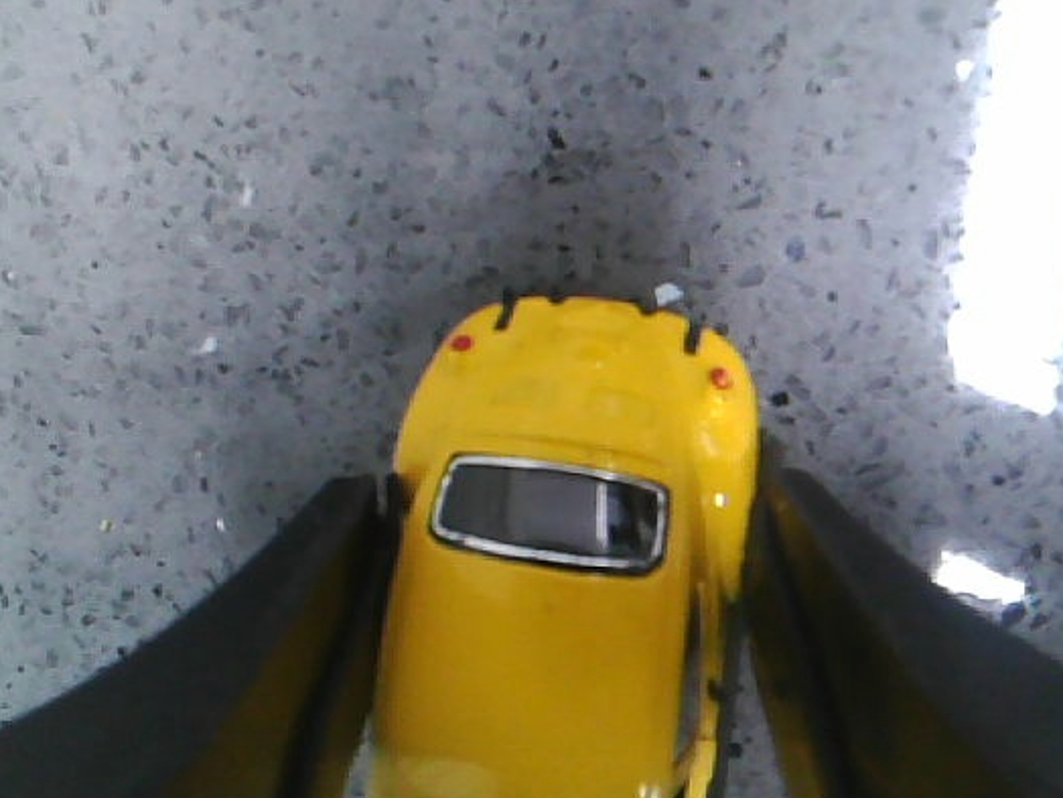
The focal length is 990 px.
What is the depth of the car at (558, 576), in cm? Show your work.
Real span ≈ 4.1 cm
Edge pixels: (398, 562), (740, 592)
Span in the image = √((740 − 398)² + (592 − 562)²) = 343 px
Distance = focal length × real span ÷ span in the image = 990 × 4.1 ÷ 343 = 11.8 cm
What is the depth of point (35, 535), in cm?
16.6
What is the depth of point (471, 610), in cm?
10.8
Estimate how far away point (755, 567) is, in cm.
11.7
